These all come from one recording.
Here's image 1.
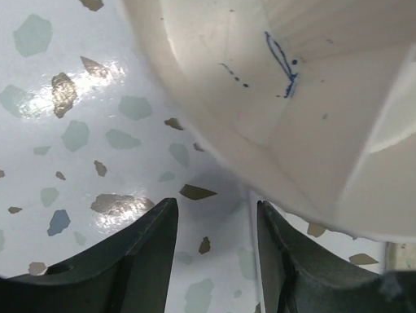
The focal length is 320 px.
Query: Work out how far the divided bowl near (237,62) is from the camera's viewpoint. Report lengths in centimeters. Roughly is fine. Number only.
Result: 14
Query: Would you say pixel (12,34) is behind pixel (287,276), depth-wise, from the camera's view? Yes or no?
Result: Yes.
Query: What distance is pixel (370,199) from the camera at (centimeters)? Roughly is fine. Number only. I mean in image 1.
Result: 9
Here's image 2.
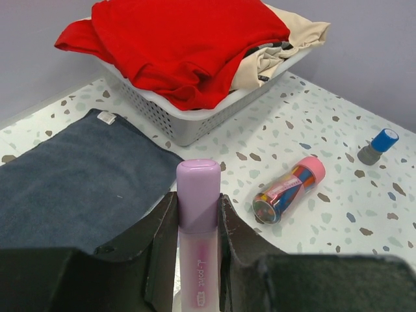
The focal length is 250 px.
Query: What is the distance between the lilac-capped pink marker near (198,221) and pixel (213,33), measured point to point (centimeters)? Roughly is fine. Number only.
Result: 28
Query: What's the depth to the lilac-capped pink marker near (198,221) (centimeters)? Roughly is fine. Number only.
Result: 13
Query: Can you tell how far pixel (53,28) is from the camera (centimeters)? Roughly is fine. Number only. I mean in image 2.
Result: 37
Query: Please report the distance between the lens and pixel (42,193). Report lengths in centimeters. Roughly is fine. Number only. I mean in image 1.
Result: 16
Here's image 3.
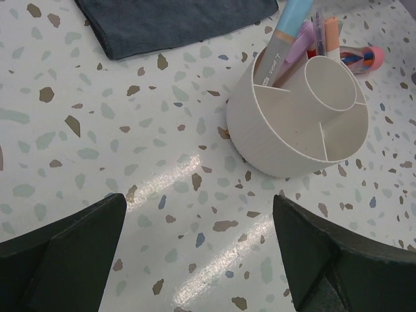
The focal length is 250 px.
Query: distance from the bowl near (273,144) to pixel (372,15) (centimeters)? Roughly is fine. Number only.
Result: 50
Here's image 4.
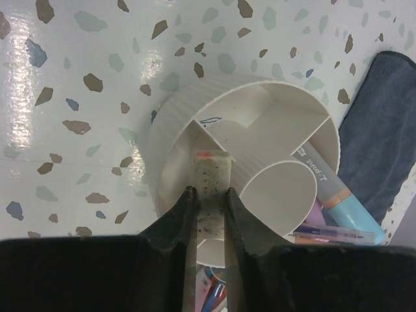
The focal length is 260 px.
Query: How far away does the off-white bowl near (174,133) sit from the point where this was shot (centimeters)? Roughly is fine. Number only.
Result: 16
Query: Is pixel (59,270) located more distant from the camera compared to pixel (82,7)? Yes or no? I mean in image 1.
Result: No.
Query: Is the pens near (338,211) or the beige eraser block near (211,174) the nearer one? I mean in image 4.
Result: beige eraser block
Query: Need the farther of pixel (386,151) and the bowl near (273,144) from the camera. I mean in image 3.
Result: pixel (386,151)
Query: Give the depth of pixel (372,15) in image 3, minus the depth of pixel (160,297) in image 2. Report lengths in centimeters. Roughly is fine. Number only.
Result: 45
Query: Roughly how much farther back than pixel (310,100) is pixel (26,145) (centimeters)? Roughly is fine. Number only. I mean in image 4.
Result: 3
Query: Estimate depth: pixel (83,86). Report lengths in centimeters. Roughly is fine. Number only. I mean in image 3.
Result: 29
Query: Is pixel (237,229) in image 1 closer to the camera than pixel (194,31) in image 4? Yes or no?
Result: Yes.
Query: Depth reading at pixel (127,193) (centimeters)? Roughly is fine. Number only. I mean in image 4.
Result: 25
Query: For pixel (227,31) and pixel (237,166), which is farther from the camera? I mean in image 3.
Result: pixel (227,31)
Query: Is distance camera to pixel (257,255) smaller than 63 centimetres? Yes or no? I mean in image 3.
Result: Yes.
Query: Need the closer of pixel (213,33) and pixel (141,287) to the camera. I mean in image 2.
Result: pixel (141,287)
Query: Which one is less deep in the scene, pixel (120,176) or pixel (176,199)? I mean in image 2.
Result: pixel (176,199)
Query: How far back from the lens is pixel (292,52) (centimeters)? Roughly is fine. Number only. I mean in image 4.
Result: 26
